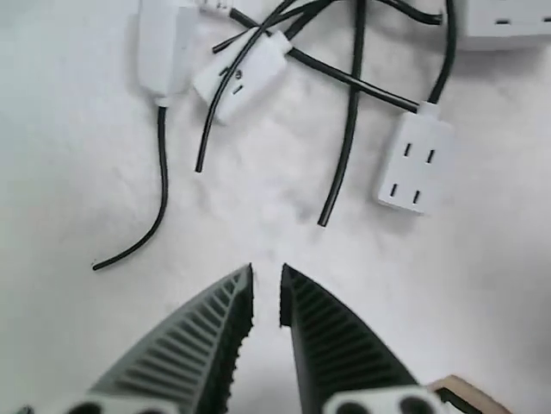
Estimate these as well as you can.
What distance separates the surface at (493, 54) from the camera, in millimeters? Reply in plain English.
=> Maybe 194 mm.
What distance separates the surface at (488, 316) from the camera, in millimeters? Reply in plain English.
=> Maybe 216 mm.
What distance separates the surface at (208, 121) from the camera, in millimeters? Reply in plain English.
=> Maybe 197 mm.
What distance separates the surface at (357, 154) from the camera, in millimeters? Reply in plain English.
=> Maybe 211 mm.
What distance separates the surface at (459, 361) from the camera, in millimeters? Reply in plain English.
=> Maybe 223 mm.
